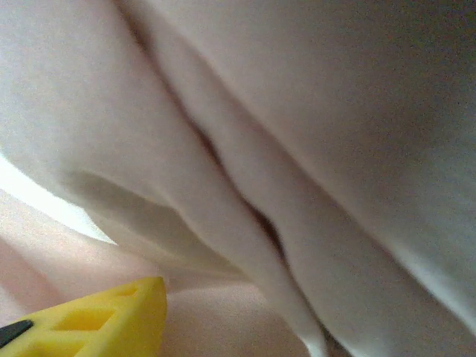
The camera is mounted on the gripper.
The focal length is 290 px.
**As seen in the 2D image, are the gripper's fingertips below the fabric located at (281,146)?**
yes

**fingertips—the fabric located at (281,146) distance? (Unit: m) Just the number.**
0.048

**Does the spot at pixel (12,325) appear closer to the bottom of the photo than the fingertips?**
yes

